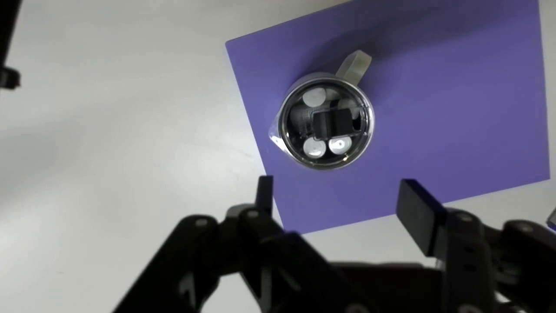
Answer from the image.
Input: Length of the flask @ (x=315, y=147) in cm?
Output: 12.2 centimeters
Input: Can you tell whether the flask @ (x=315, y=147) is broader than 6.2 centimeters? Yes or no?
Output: yes
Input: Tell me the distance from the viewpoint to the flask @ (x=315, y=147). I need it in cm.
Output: 29.5 centimeters
